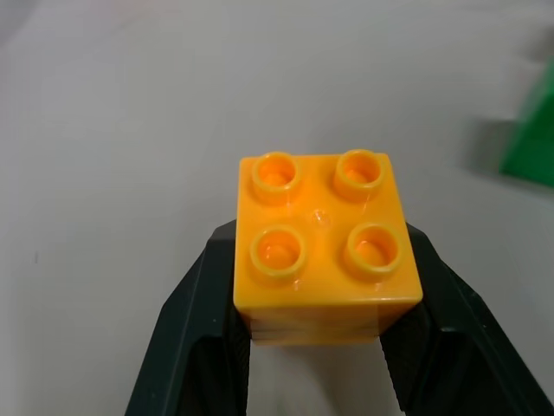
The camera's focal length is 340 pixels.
From the viewpoint of this photo, the yellow-orange cube seen at (326, 245) is 0.07 m away.
Measured from the camera, the spot at (328, 330) is 0.08 m away.
The straight-line distance between the spot at (344, 401) and the yellow-orange cube seen at (326, 245) is 0.04 m.
The segment joining the spot at (370, 243) and the spot at (328, 330) has a length of 0.02 m.
From where the picture was taken, the spot at (181, 297) is about 0.07 m away.
The depth of the spot at (305, 315) is 0.07 m.
